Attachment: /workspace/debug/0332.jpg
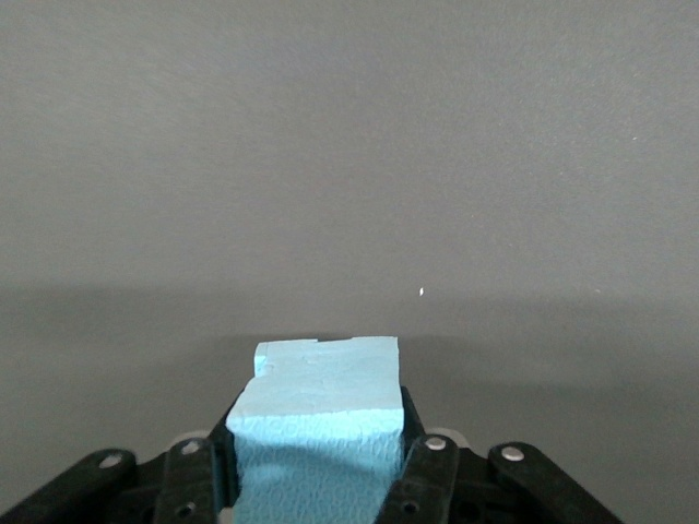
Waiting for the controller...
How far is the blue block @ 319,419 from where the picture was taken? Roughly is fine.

124mm.

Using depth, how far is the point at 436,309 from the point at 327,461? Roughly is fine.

111mm.

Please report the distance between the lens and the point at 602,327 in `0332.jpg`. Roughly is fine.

218mm.

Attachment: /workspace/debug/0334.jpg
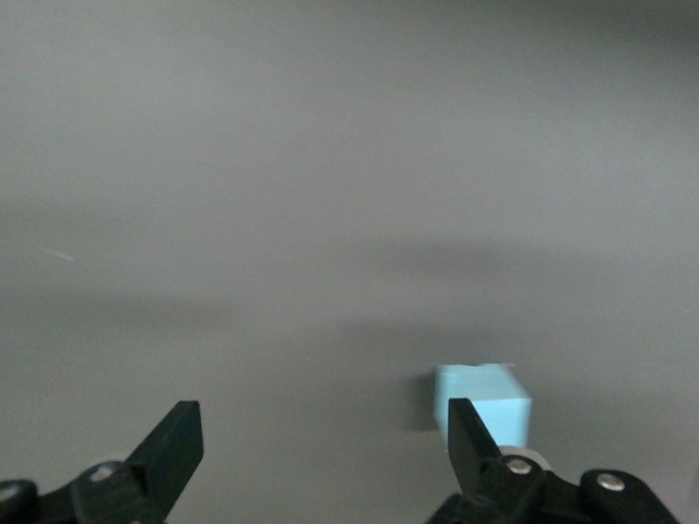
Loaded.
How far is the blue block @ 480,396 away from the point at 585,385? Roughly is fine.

126mm.

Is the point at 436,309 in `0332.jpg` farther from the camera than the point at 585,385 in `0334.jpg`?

No.

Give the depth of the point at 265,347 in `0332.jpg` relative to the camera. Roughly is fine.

182mm.

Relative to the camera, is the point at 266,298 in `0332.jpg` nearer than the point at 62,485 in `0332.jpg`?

No.

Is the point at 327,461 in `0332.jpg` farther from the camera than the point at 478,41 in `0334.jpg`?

No.

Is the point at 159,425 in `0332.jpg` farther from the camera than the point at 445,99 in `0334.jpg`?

No.

